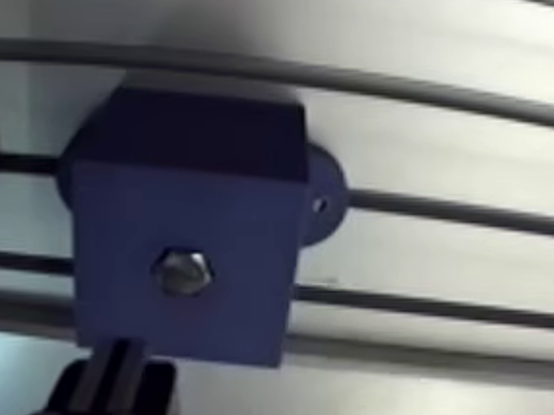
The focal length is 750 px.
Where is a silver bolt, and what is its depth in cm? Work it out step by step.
Position in the image: (181, 268)
Edges: (153, 272), (212, 272)
Size in pixels = 212 - 153 = 59 px
Real size: about 1.9 cm
Depth = focal length * real size / size in pixels = 750 * 1.9 / 59 = 24.2 cm
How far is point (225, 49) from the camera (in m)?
0.27
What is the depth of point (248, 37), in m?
0.27
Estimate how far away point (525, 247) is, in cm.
31.5
